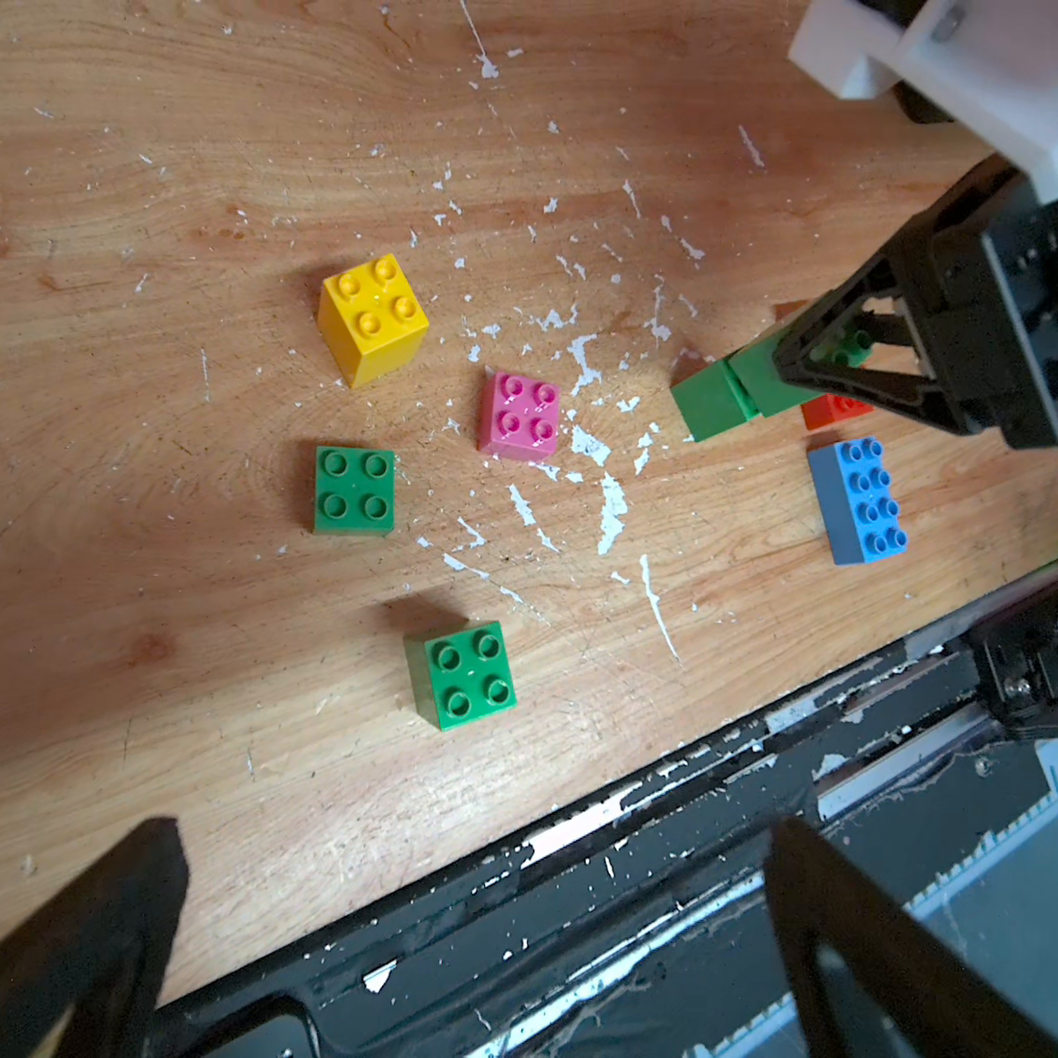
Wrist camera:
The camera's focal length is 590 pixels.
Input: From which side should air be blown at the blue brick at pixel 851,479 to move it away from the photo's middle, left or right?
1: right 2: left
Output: 2
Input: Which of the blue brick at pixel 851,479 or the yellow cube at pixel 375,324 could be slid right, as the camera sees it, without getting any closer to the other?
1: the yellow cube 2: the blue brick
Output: 2
